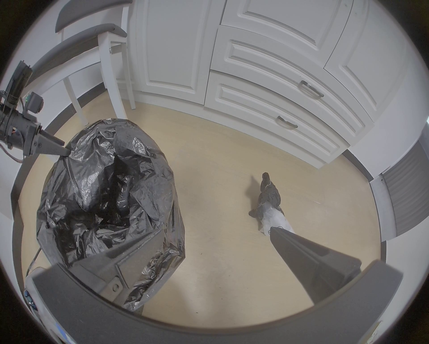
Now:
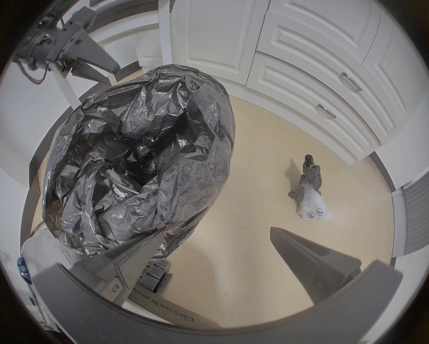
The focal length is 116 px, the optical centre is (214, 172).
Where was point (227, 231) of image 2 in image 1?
[188, 257]
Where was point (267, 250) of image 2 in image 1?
[230, 271]
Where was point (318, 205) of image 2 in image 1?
[278, 223]
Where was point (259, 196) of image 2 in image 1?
[217, 220]
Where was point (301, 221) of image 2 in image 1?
[265, 238]
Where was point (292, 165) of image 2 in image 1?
[253, 182]
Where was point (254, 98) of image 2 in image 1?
[214, 117]
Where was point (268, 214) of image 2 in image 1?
[227, 237]
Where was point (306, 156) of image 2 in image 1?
[264, 174]
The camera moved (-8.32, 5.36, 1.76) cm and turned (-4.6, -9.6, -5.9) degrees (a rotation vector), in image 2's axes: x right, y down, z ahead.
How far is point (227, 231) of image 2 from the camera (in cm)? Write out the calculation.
Same point in image 1: (188, 257)
Lens distortion: too large to triangulate
Depth ≈ 29.1 cm
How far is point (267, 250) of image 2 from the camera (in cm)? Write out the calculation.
Same point in image 1: (230, 271)
Lens distortion: too large to triangulate
Depth ≈ 27.3 cm
